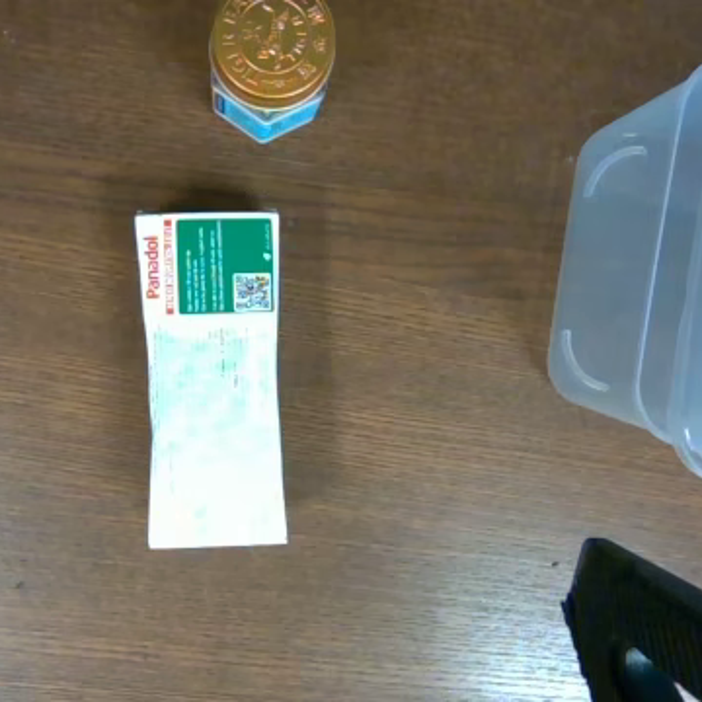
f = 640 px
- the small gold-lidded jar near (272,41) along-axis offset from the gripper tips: 5.9 in.
